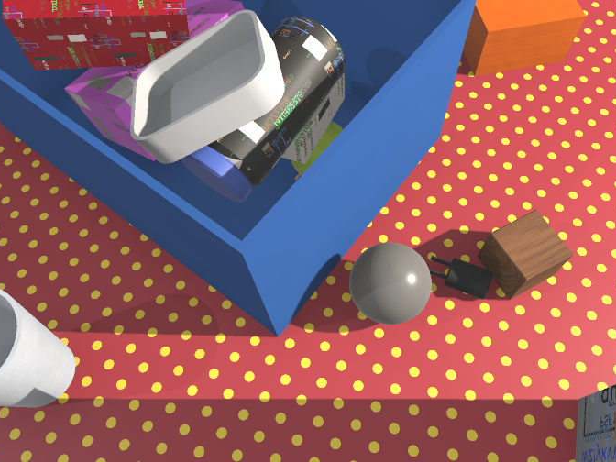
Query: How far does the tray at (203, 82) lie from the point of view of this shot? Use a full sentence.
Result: The camera is separated from the tray at (203, 82) by 40.2 centimeters.
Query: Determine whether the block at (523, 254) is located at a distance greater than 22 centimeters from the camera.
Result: Yes
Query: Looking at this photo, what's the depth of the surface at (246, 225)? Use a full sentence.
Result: The distance between the camera and the surface at (246, 225) comes out to 48.1 centimeters.
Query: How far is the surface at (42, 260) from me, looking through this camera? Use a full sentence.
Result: The range from the camera to the surface at (42, 260) is 48.1 centimeters.
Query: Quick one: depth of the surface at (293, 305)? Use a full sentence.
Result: The surface at (293, 305) lies at roughly 41.9 centimeters from the camera.
